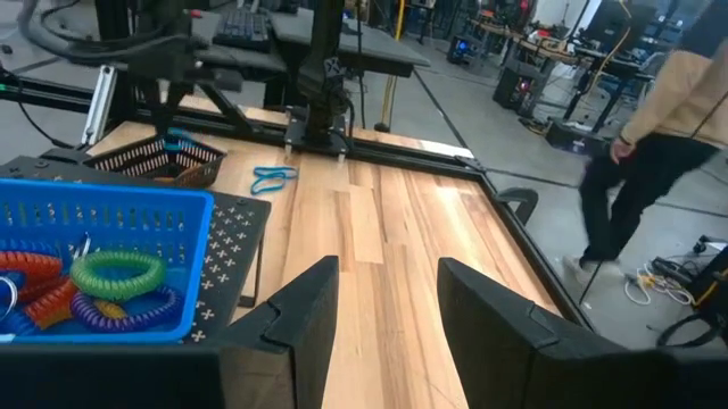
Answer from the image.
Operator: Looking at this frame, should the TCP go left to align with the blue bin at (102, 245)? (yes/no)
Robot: Yes
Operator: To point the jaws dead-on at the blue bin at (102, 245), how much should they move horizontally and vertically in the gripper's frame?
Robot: It's 174 mm to the left and 49 mm down.
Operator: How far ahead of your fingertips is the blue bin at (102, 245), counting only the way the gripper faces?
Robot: Around 113 mm to go.
